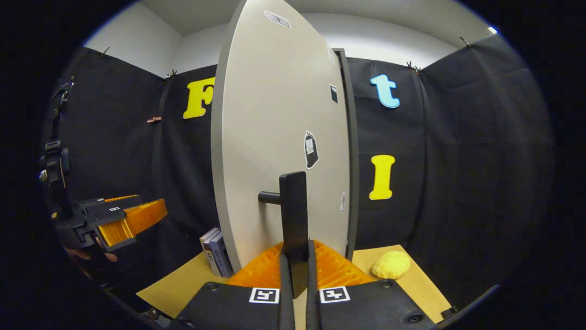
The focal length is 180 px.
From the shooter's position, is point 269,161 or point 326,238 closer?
point 269,161

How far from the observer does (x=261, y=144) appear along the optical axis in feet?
0.494

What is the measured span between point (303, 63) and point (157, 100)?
3.567 feet

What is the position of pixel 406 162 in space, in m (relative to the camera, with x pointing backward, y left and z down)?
(-0.974, -0.748, -0.018)

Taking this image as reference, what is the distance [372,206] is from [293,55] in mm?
1087

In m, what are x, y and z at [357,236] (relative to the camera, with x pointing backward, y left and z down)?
(-1.049, -0.445, 0.560)

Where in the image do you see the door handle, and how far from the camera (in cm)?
[293, 218], 11.6 cm

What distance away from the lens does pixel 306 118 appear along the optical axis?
0.737ft

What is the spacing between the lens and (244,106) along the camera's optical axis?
0.134 m

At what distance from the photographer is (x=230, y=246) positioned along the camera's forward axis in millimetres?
119

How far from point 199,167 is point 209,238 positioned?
45.8cm

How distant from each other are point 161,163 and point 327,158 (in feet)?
3.102

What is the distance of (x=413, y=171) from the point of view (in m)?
0.974

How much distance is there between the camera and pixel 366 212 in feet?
3.381

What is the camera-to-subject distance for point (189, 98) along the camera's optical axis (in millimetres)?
814

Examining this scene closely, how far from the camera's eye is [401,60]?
3.058 feet

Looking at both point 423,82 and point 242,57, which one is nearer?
point 242,57

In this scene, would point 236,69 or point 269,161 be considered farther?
point 269,161
